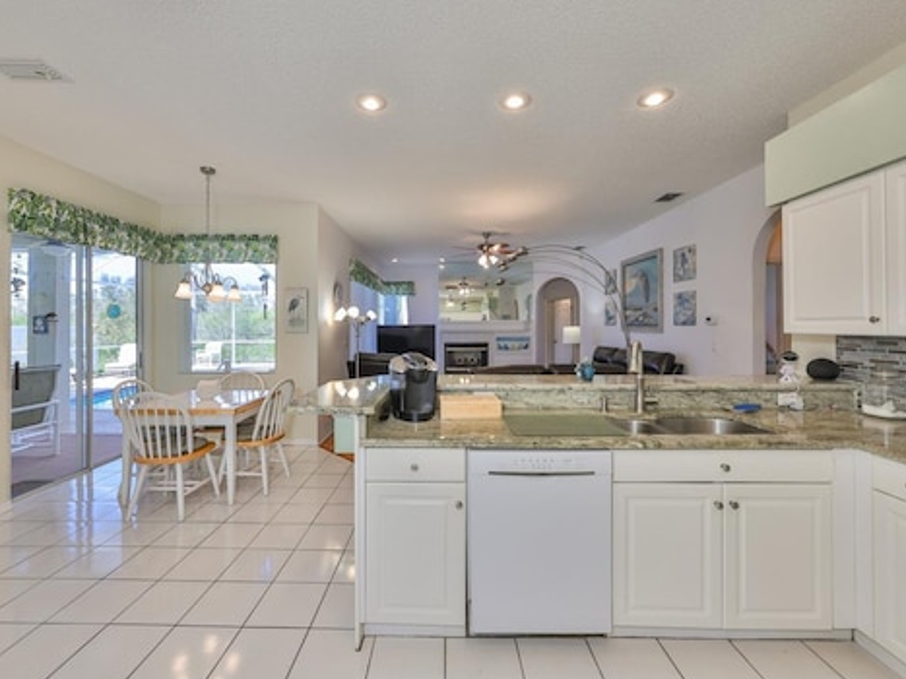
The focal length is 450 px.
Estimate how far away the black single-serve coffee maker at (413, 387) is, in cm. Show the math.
Edge pixels: (414, 352), (414, 422)
Actual size: about 34.0 cm
Apparent size = 422 - 352 = 70 px
Depth = focal length * actual size / apparent size = 450 * 34.0 / 70 = 218.6 cm
